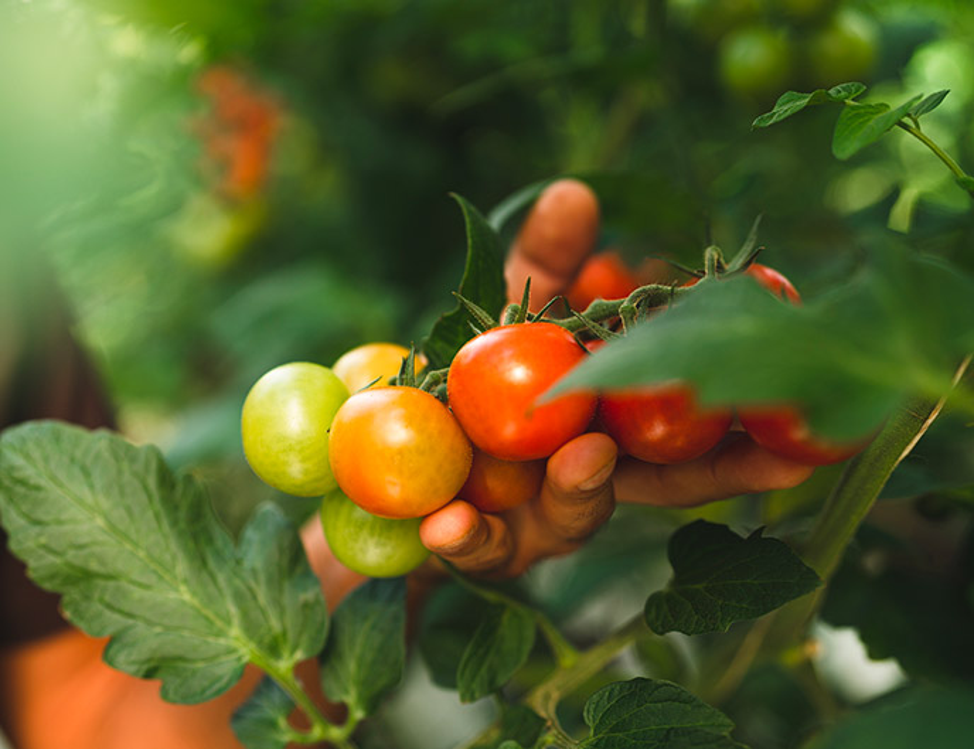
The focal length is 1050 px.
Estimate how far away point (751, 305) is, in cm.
22.3
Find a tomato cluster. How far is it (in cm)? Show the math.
Location: (472, 431)
Edges: (247, 456), (858, 443)
Size in pixels = sqrt((858 - 247)**2 + (456 - 443)**2) = 611 px
Actual size ~ 17.0 cm
Distance from the camera = focal length * actual size / size in pixels = 1050 * 17.0 / 611 = 29.2 cm
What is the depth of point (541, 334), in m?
0.29
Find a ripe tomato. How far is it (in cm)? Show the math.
Location: (516, 390)
Edges: (486, 332), (552, 452)
Size in pixels = sqrt((552 - 486)**2 + (452 - 332)**2) = 137 px
Actual size ~ 3.7 cm
Distance from the camera = focal length * actual size / size in pixels = 1050 * 3.7 / 137 = 28.4 cm
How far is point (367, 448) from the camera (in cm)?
28.7
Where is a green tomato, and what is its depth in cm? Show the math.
Location: (292, 426)
Edges: (288, 493), (298, 361)
Size in pixels = sqrt((298 - 288)**2 + (493 - 361)**2) = 132 px
Actual size ~ 3.9 cm
Distance from the camera = focal length * actual size / size in pixels = 1050 * 3.9 / 132 = 31.0 cm
